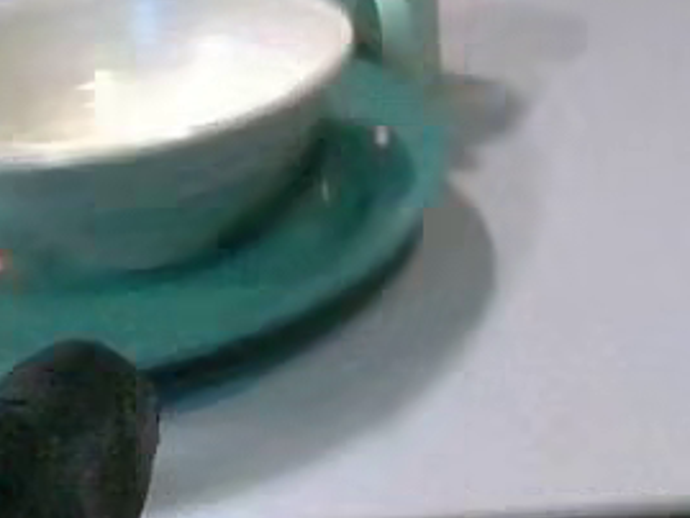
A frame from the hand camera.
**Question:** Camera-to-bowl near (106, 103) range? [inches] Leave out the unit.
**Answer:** 14.6

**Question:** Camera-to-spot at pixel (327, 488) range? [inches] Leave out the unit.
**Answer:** 9.7

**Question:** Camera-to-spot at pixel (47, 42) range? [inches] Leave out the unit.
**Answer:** 14.6

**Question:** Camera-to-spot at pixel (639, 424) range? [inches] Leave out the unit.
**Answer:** 10.0

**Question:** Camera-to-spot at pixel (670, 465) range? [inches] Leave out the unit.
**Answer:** 9.4

